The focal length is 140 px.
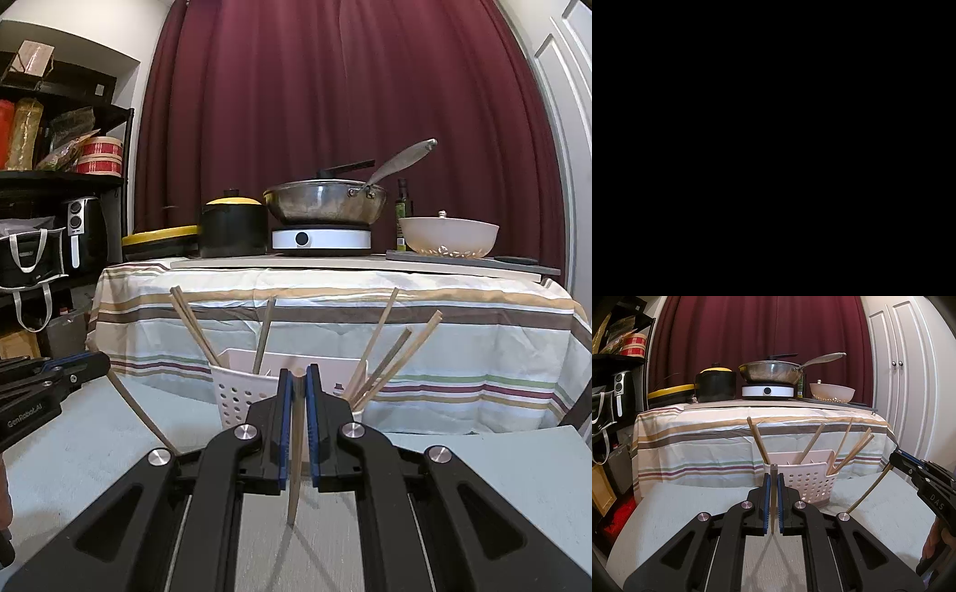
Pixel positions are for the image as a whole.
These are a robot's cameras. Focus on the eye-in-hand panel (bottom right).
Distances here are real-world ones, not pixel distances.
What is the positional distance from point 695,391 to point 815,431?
1.931 ft

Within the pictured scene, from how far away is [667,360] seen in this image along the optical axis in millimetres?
688

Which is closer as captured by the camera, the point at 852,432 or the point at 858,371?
the point at 852,432

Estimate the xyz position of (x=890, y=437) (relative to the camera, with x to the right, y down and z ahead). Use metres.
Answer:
(0.572, -0.030, 0.510)

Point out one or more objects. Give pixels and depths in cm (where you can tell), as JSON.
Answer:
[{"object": "table", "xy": [683, 506], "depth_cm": 31.0}, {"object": "white basket", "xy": [810, 483], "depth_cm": 30.3}, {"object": "chopstick", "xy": [773, 501]}]

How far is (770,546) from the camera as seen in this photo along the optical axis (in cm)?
23.3

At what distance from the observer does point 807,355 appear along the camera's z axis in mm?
866

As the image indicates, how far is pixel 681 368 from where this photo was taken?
76.9 cm

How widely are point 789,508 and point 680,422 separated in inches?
20.44

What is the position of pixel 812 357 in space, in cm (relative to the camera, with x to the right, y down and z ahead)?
(28.4, -63.1, 87.6)

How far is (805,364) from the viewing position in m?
0.50

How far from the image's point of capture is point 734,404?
522 millimetres

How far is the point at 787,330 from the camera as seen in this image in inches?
30.24

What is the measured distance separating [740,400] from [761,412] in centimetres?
16.9

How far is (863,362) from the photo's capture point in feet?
2.45

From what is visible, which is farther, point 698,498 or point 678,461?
point 678,461

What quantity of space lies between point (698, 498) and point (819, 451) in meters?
0.37

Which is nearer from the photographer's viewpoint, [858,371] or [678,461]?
[678,461]
